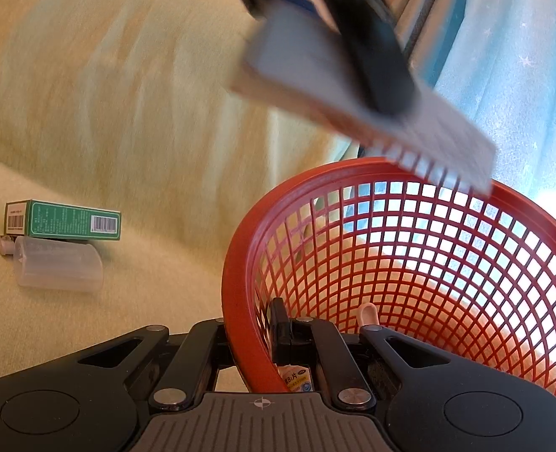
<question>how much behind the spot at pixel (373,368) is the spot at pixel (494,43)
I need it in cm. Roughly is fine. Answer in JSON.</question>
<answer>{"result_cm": 56}</answer>
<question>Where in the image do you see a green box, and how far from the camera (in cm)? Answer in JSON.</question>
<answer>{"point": [65, 220], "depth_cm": 25}</answer>
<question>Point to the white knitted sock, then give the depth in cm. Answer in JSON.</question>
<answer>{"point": null, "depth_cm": null}</answer>
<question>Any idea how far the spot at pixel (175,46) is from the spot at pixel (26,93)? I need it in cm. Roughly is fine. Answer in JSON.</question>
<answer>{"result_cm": 25}</answer>
